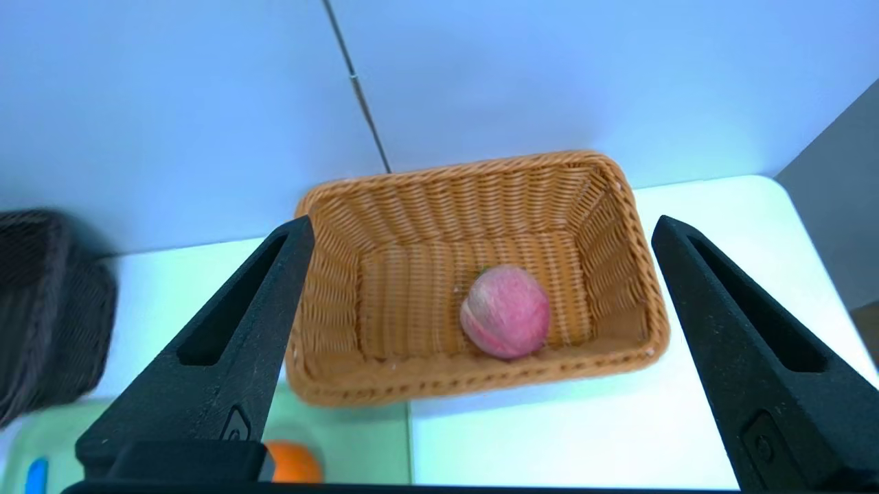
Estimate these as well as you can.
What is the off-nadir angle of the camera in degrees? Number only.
27

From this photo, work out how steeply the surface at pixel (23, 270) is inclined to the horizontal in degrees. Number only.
85

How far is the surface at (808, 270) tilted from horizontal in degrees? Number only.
0

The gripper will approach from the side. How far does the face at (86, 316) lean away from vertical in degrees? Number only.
14

